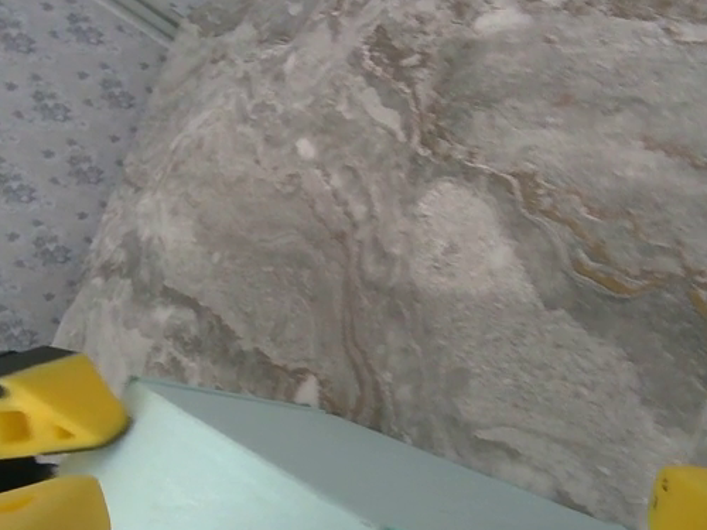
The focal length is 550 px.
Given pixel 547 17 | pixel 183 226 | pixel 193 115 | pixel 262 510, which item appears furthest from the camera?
pixel 193 115

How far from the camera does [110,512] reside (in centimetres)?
16.4

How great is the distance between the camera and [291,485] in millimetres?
113

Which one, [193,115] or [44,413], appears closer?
[44,413]

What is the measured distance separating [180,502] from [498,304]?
14.2 centimetres

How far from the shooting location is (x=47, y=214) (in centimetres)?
71.4

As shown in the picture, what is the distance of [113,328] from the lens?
0.55m

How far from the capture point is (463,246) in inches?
9.88

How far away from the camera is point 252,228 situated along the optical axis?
0.41 meters

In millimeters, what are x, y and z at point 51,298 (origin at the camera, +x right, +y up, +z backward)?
(-387, -44, -716)

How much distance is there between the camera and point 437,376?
23.5 centimetres

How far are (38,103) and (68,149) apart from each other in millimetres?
62

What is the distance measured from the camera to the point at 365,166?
331 millimetres

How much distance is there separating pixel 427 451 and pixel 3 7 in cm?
75.5

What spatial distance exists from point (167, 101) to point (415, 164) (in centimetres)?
49.0

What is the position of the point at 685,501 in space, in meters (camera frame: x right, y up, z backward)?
(0.051, -0.037, -0.082)

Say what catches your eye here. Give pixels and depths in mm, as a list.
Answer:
- box [286, 515]: 110 mm

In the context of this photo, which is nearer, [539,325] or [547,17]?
[539,325]
